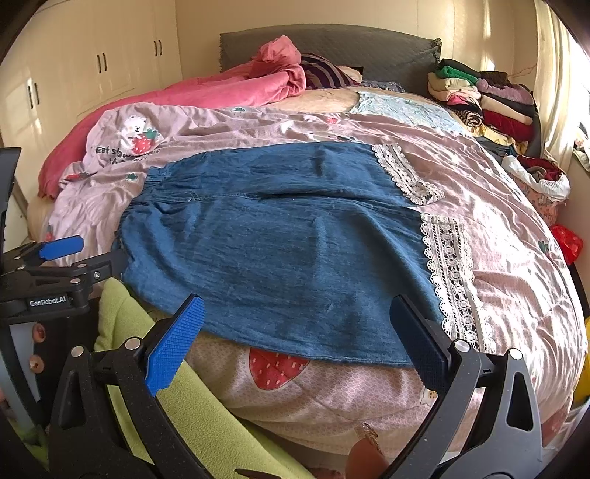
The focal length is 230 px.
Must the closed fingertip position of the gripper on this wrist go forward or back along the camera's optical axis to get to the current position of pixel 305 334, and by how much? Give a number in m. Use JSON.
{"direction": "forward", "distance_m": 0.056}

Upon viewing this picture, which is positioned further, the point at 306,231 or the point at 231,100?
the point at 231,100

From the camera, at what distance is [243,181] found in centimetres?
35.2

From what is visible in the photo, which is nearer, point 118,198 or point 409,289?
point 409,289

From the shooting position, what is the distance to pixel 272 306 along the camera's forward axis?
205 mm

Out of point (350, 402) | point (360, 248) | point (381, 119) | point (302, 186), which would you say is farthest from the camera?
point (381, 119)

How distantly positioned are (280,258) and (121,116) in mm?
701

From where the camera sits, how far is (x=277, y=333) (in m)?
0.187

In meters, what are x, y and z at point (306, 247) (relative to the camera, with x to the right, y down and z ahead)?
(0.013, 0.014, 0.243)

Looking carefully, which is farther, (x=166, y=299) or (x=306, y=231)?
(x=306, y=231)

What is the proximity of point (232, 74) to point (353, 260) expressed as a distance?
5.225 ft

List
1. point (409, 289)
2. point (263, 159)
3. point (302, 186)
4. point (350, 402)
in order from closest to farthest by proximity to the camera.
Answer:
point (350, 402), point (409, 289), point (302, 186), point (263, 159)

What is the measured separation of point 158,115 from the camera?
0.533 metres

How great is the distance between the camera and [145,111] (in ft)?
1.707

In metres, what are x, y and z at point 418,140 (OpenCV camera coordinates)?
(0.334, -0.255, 0.509)

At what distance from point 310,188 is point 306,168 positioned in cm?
8.3

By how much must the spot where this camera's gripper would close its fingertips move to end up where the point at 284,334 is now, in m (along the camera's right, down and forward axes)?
(-0.009, 0.051, 0.057)

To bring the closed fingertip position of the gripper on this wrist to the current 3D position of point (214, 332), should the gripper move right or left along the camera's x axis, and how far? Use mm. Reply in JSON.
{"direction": "left", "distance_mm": 75}

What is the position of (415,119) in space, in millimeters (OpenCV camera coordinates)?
(513, -490, 769)

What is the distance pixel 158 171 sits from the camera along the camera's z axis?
0.377 metres

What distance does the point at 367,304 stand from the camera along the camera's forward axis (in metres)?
0.195

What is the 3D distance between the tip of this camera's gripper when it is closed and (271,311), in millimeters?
83

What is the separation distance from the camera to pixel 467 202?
0.977 feet

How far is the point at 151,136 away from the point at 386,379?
767 millimetres

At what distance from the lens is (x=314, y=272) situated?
0.223m

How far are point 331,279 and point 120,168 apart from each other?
1.914 ft

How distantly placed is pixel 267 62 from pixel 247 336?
1.336 meters
